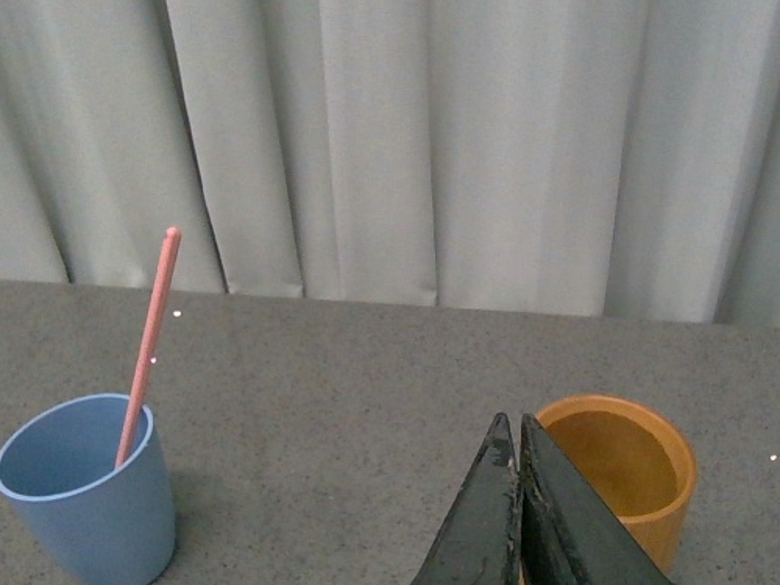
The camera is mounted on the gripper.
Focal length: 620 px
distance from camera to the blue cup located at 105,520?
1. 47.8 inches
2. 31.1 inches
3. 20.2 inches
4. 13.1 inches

4.

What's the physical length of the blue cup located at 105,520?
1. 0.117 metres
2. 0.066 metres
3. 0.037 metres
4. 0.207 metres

1.

